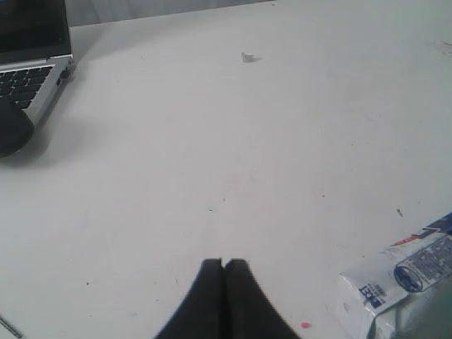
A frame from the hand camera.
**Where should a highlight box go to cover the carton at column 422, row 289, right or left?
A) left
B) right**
B

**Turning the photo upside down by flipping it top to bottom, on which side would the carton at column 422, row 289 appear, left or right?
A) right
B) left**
A

